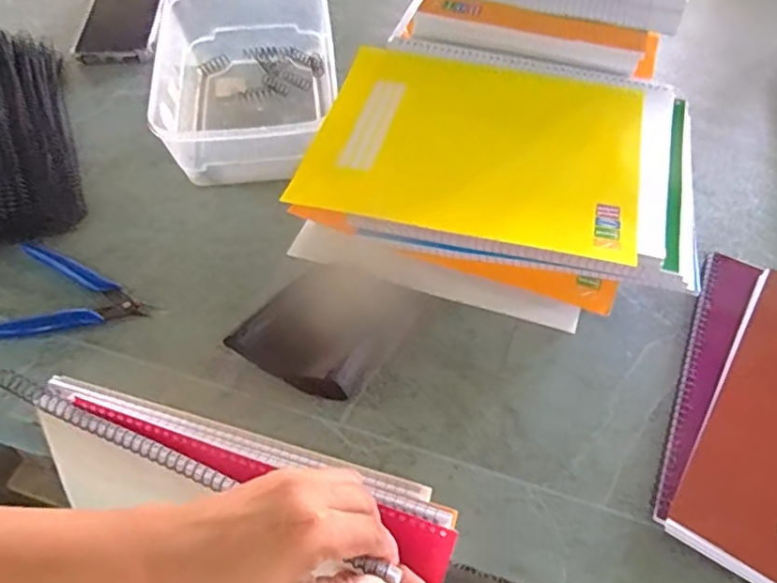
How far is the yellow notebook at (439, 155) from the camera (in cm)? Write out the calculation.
Edges: (281, 194), (638, 256)
Physical span ~ 28.2 cm
Span in the image = sqrt((638 - 281)**2 + (256 - 194)**2) = 362 px
Focal length ~ 600 px
Distance from the camera = focal length * physical span / span in the image = 600 * 28.2 / 362 = 46.7 cm
